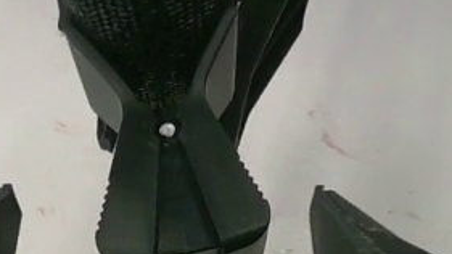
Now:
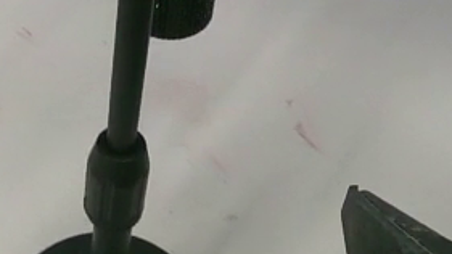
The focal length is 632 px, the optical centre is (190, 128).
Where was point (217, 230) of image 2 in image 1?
out of view
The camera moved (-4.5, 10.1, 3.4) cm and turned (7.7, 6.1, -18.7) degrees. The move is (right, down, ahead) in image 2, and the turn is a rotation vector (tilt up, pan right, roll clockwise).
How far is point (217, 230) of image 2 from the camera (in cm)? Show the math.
Same point in image 1: out of view, so can't triangulate
Depth ≈ 39.7 cm
